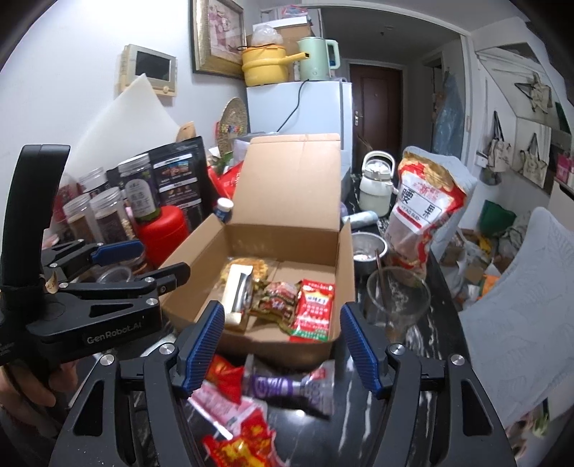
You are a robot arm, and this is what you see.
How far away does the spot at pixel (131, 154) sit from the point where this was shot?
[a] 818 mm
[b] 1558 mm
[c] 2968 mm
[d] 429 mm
d

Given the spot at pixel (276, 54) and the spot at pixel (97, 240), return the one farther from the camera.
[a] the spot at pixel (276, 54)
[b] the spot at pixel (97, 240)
a

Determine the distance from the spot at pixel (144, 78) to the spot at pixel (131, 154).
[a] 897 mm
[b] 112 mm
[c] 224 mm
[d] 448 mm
c

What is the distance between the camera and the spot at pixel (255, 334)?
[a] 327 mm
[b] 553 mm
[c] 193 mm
a

